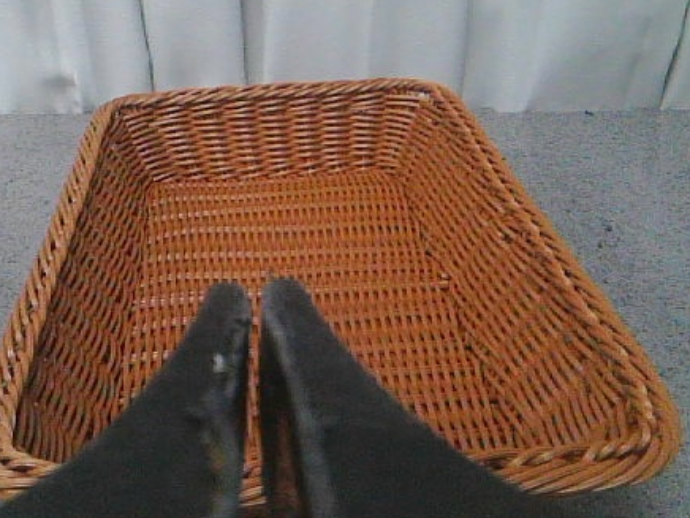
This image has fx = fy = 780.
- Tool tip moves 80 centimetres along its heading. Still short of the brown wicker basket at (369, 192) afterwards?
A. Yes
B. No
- B.
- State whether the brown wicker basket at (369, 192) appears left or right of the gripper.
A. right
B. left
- A.
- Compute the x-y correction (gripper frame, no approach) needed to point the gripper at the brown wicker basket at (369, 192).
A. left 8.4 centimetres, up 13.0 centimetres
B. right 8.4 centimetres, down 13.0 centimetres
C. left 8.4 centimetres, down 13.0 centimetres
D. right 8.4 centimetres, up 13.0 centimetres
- B.
